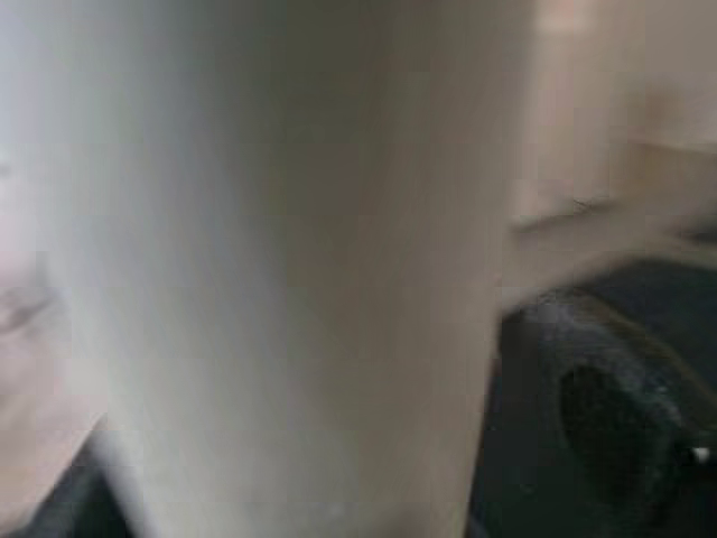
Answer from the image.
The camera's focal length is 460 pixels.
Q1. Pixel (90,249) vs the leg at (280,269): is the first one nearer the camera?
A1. no

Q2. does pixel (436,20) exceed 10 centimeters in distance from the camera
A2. no

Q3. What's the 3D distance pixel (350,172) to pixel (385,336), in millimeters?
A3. 26 millimeters

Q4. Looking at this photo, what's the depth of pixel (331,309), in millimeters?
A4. 78 millimeters

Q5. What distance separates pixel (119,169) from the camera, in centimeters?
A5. 6.2 centimeters

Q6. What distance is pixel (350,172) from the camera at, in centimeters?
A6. 4.7 centimeters

